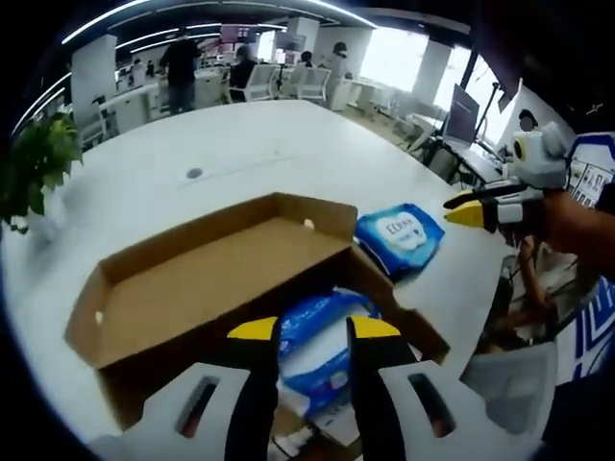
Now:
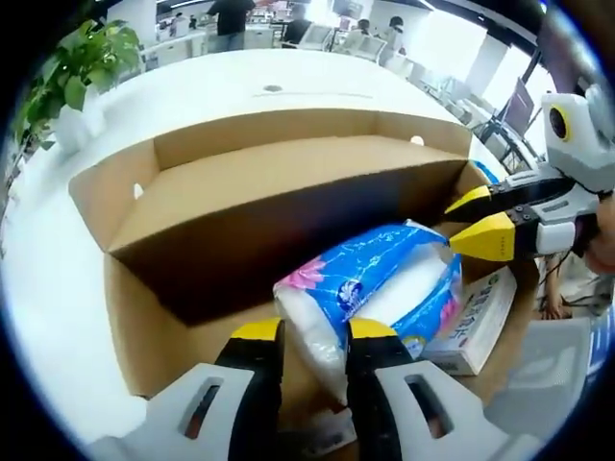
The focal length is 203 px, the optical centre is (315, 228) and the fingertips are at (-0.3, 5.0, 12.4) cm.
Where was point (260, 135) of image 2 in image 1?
[172, 248]
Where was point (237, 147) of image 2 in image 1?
[164, 259]
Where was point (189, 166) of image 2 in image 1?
[134, 281]
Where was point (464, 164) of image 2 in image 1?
[348, 249]
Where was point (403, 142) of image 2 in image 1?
[299, 225]
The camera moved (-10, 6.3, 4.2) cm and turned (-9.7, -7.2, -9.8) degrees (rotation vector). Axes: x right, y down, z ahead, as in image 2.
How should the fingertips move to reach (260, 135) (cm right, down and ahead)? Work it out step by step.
Same point in image 1: (172, 248)
Lens distortion: too large to triangulate
Depth by eye: about 20.5 cm
Right of the camera: about -6.1 cm
Down from the camera: about -10.4 cm
From the fingertips = (right, down, depth) - fingertips = (-6.1, -10.4, 20.5) - (-0.3, 5.0, 12.4) = (-5.8, -15.4, 8.1) cm
Is that point where the fingertips would close? no
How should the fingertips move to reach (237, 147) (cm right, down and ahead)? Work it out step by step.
Same point in image 1: (164, 259)
Lens distortion: too large to triangulate
Depth by eye: about 19.9 cm
Right of the camera: about -8.5 cm
Down from the camera: about -8.9 cm
From the fingertips = (right, down, depth) - fingertips = (-8.5, -8.9, 19.9) - (-0.3, 5.0, 12.4) = (-8.2, -13.9, 7.5) cm
Is that point where the fingertips would close? no
